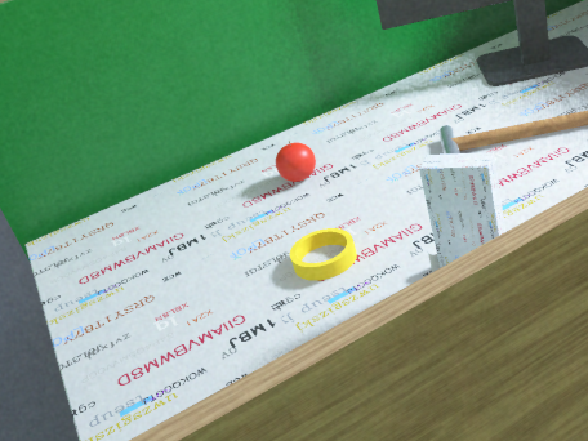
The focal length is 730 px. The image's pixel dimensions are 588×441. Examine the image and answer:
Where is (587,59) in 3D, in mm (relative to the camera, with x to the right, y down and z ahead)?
(577, -316, 1378)

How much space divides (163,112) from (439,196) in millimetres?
717

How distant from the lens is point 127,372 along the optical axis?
0.971 m

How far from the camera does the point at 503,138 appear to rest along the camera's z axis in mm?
1196

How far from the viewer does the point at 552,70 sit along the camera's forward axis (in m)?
1.382

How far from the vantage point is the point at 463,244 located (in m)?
0.887

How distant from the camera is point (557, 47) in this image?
1470 millimetres

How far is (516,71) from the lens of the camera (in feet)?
4.658

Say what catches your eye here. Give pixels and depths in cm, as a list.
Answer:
- hammer [528,129]: 118.6 cm
- box [462,201]: 85.2 cm

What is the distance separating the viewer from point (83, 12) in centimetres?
128.5

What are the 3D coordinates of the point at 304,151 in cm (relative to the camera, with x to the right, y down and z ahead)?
(1.9, -12.0, 125.7)

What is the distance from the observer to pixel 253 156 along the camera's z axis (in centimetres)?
143.0
